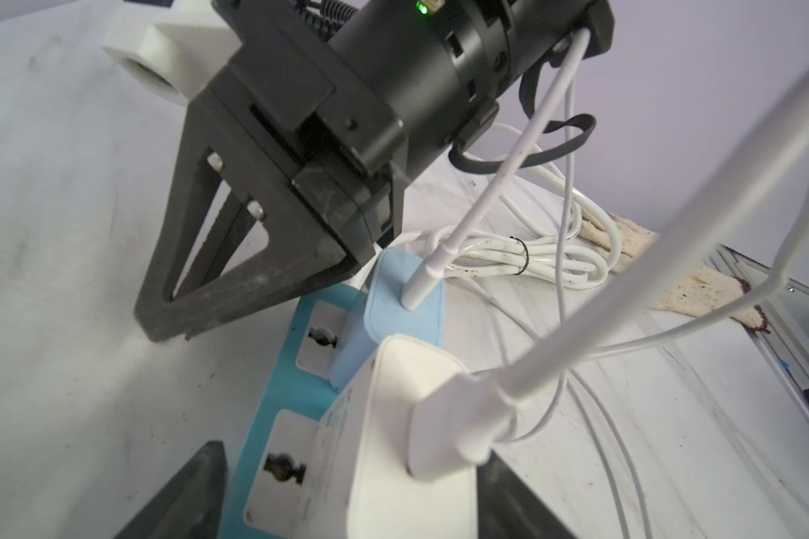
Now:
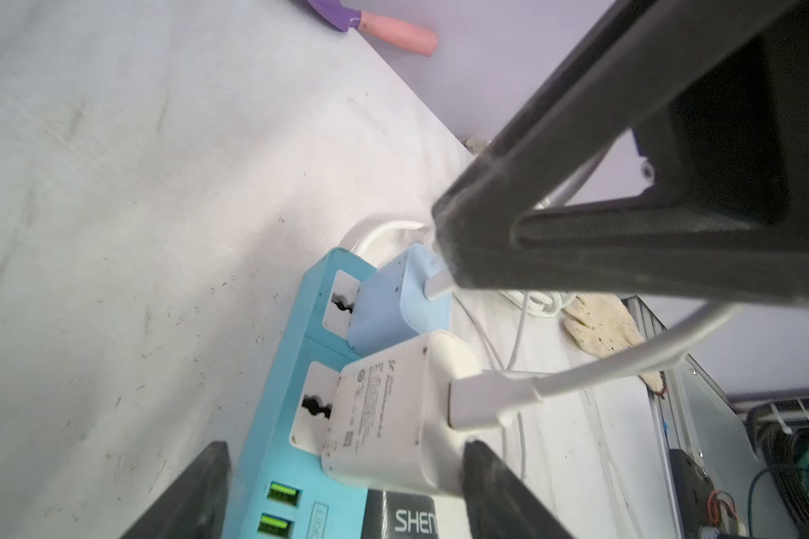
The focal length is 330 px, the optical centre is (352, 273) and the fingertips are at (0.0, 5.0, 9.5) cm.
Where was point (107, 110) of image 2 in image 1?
[53, 232]
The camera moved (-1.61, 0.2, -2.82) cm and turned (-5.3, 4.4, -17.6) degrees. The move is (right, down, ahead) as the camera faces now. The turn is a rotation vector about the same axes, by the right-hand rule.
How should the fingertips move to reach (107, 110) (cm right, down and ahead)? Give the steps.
Match in image 1: (53, 232)
Lens distortion: small
Without the rotation = (53, 232) rotated by (5.3, -4.4, 17.6) degrees = (28, 94)
Parallax in x = 28 - 107 = -79 px
Pixels from centre = 28 - 352 = -324 px
Depth = (focal length × move right - pixels from centre × move ahead) / parallax = (330 × (-1.61) - (-324) × (-2.82)) / (-79) = (-531.3 - 913.68) / (-79) = -1444.98 / (-79) = 18.3 cm
Right of the camera ≈ -13.6 cm
Down from the camera ≈ -8.4 cm
Offset = (right, down, depth) - fingertips = (-13.6, -8.4, 18.3) - (0.0, 5.0, 9.5) = (-13.6, -13.4, 8.8) cm
Between the fingers? no
